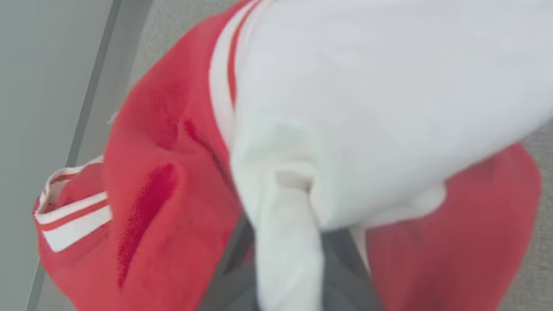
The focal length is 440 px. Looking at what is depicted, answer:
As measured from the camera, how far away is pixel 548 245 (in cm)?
19.0

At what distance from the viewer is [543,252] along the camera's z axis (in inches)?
7.46

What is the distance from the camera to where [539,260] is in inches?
7.44

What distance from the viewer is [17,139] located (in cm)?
50.6

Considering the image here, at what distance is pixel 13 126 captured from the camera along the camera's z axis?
500 mm
